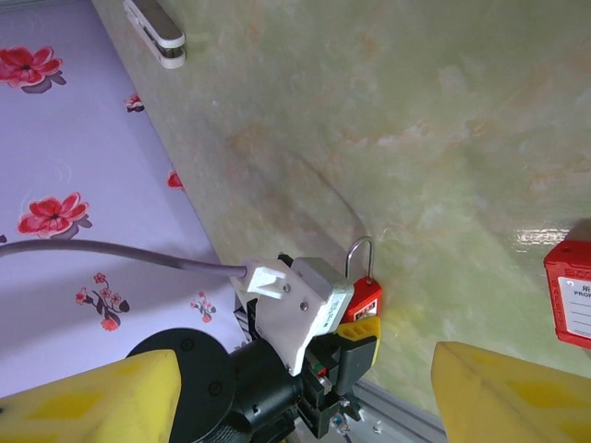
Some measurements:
Does a push to the right in the image carry the padlock at 366,302 toward or away from the white matt label at 575,291? toward
Going left to right through the image, is the padlock at 366,302 the first of the white matt label at 575,291 and the padlock at 366,302 you would count? yes
Would the camera flash's light be weaker by the time it reached the white matt label at 575,291 than at the padlock at 366,302? no
Suppose scene points in front of the lens get negative z values. Which object's z is the maximum of the two, the white matt label at 575,291 or the padlock at 366,302? the white matt label
